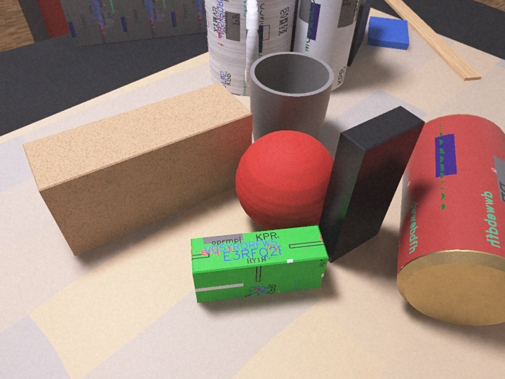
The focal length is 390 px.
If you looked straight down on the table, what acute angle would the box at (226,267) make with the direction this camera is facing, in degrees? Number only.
80
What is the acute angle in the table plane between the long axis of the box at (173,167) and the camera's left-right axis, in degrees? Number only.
32
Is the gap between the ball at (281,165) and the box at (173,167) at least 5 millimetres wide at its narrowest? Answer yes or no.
yes
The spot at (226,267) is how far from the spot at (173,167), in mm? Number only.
77
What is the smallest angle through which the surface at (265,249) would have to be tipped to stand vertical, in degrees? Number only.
90
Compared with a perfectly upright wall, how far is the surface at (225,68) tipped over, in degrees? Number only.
1
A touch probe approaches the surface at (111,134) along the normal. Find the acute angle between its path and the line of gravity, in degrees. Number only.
0
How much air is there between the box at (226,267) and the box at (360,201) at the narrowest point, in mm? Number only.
7
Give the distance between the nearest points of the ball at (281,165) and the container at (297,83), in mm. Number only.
21
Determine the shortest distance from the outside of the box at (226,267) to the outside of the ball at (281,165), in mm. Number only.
5
